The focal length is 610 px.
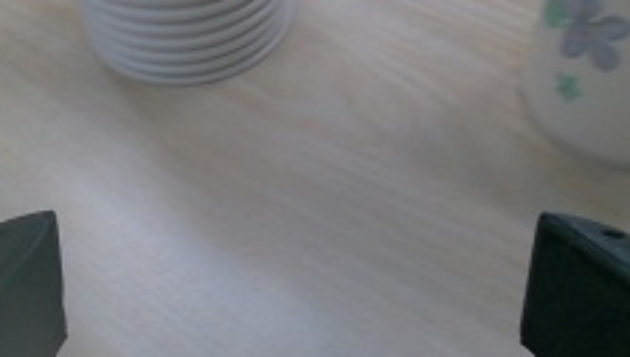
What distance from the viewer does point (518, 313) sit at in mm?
156

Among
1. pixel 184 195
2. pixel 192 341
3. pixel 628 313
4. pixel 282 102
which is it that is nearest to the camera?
pixel 628 313

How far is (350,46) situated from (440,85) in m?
0.03

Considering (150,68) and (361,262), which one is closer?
(361,262)

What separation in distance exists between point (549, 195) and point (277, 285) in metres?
0.08

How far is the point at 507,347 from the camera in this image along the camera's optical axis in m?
0.15

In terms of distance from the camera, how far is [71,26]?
21.3cm

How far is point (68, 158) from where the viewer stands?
17.9 centimetres

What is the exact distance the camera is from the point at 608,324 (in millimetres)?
85

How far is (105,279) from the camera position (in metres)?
0.16

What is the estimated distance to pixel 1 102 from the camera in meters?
0.19

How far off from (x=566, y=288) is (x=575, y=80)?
9.0cm

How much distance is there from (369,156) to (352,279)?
0.04m

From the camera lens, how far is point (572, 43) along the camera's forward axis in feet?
0.53

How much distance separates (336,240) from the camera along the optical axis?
166mm

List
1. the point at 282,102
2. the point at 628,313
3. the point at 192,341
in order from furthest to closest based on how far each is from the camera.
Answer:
the point at 282,102
the point at 192,341
the point at 628,313

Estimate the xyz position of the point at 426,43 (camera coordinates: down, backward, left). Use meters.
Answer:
(-0.044, -0.210, -0.036)

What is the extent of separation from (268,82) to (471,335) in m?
0.10

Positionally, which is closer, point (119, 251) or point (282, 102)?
point (119, 251)

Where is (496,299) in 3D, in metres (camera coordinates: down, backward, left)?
(0.030, -0.157, -0.044)

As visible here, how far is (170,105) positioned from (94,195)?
39mm

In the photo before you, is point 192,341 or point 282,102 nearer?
point 192,341

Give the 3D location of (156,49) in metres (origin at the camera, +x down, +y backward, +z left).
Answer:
(-0.040, -0.184, 0.049)
